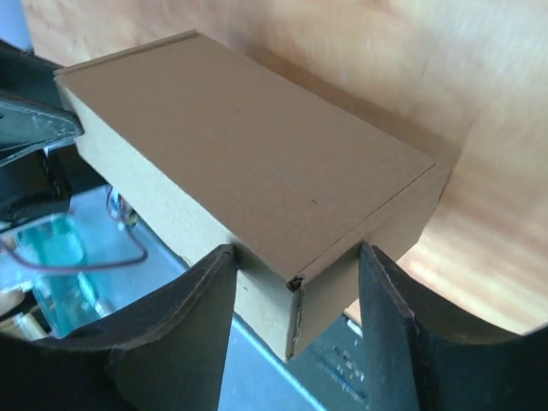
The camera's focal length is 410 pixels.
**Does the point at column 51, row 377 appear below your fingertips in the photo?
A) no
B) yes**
B

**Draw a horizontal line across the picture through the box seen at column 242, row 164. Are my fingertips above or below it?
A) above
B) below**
B

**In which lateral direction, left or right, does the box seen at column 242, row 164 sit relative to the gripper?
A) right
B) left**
B

